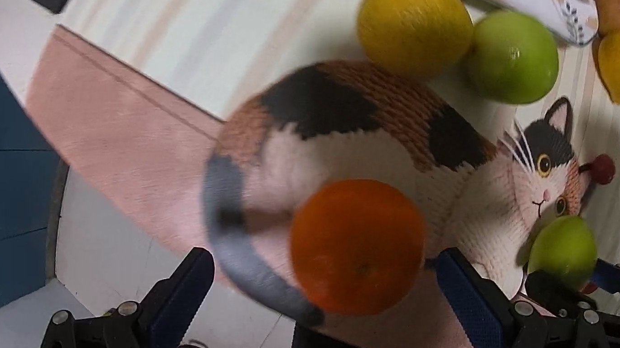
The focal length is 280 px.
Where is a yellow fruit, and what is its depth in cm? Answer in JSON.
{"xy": [413, 26], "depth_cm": 10.0}
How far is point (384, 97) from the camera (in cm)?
14.8
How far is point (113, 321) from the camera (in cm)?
5.1
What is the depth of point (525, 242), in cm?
15.3
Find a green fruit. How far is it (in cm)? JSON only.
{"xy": [511, 64], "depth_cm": 10.4}
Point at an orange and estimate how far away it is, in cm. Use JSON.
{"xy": [358, 236], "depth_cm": 10.2}
